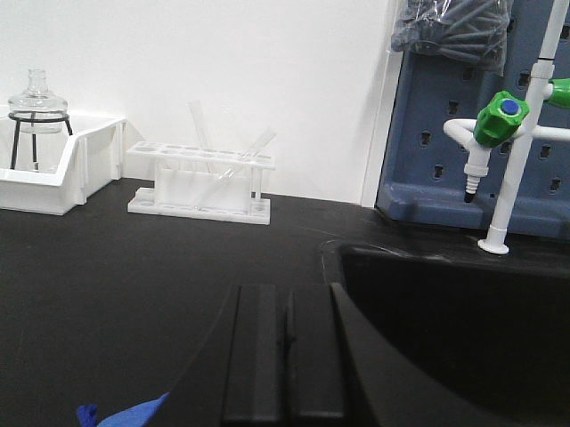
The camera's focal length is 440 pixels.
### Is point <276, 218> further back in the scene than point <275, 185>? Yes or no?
No.

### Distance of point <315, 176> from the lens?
0.842m.

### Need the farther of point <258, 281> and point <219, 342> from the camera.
Point <258, 281>.

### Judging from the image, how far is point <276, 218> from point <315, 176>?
0.160m.

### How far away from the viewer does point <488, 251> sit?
0.686m.

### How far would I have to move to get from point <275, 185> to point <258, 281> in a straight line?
0.354m.

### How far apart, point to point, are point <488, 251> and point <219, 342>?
0.683m.

